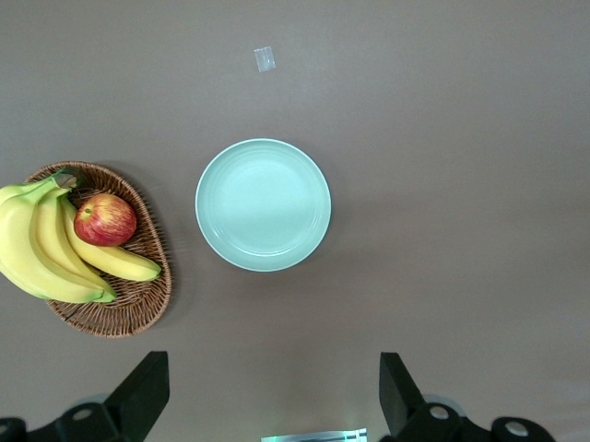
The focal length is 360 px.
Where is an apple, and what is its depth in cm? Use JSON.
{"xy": [105, 221], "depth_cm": 47.4}
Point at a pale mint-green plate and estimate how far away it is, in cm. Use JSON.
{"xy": [263, 204], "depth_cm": 54.0}
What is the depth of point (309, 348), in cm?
60.3
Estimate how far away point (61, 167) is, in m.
0.493
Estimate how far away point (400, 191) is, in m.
0.538
